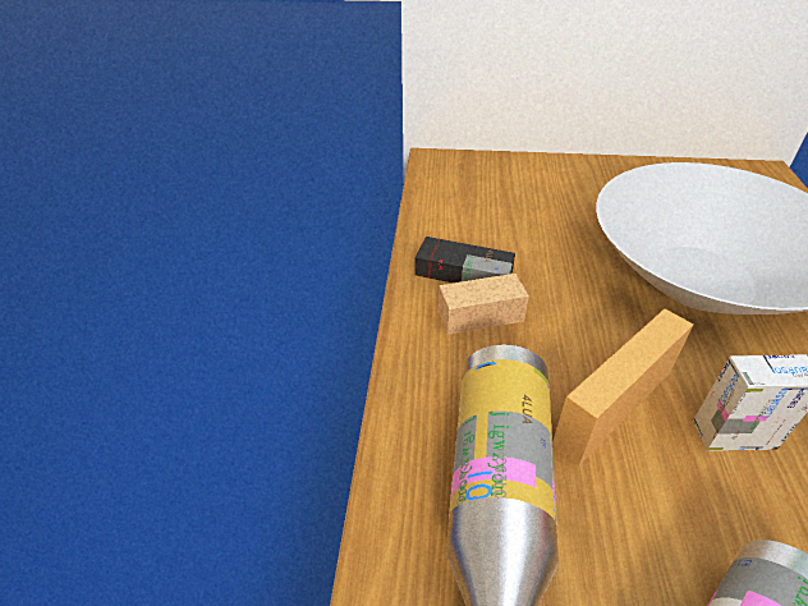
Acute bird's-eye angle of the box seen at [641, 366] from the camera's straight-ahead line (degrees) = 49
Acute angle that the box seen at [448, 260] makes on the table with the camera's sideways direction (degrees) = 19
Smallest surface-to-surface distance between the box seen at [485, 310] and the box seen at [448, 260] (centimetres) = 0.8
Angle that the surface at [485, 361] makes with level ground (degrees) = 33
